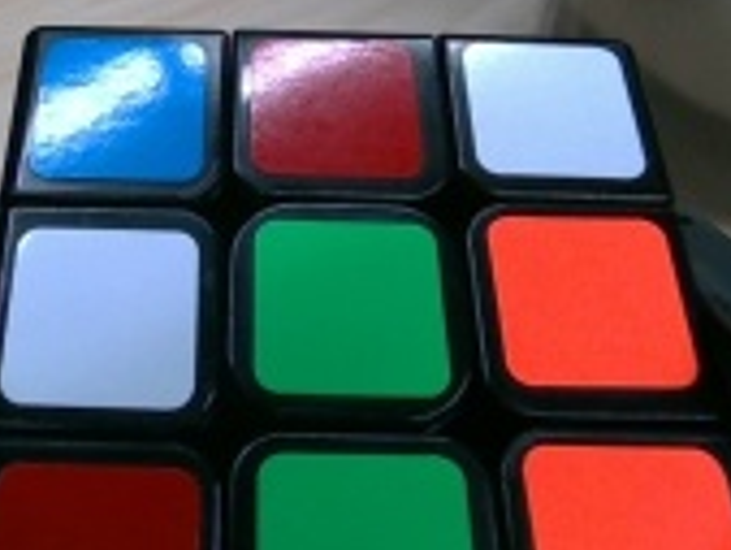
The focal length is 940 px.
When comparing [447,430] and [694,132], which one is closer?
[447,430]

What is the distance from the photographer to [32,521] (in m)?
0.067

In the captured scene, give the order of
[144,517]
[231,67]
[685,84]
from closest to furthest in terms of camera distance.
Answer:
[144,517] < [231,67] < [685,84]

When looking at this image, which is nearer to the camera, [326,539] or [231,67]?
[326,539]

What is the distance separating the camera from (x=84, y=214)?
8.1 cm

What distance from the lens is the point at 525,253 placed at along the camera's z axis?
8.5cm

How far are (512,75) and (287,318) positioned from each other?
0.116 ft

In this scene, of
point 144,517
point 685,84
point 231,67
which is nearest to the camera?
point 144,517

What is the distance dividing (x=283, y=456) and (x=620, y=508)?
0.084 feet

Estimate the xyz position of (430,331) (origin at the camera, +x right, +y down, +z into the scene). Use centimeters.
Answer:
(0.5, 0.5, 8.0)

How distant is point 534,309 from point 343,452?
0.021m

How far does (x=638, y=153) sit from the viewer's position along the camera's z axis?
9.2 centimetres

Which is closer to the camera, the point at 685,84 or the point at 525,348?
the point at 525,348

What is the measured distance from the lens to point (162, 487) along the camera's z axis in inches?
2.77

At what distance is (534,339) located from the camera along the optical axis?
3.18 inches

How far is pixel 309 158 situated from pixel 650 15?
0.165m

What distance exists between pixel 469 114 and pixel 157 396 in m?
0.040

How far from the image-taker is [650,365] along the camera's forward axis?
0.081 metres

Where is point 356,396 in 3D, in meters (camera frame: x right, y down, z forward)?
(-0.001, 0.010, 0.076)

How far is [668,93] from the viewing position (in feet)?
0.809

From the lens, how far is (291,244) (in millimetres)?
82

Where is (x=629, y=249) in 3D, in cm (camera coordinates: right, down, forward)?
(2.3, -0.2, 8.7)
